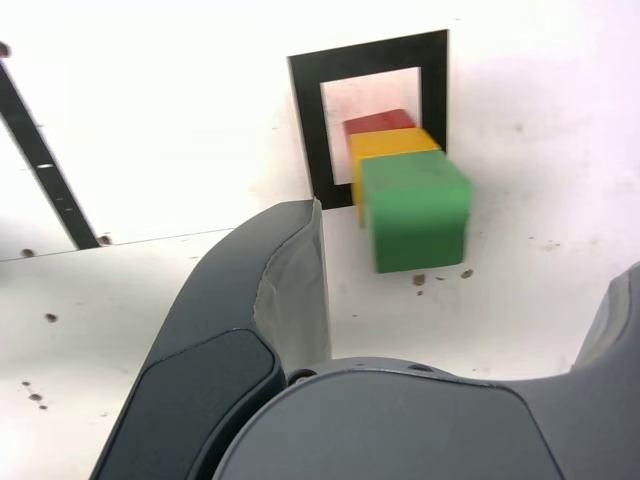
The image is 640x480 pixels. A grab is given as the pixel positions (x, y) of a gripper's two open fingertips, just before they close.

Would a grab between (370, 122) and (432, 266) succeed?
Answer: Yes

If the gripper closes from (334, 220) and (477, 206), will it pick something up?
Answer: Yes

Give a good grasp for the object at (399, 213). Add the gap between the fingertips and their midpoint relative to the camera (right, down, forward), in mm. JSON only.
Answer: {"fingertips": [[332, 209], [478, 192]], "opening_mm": 74, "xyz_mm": [45, -20, 198]}

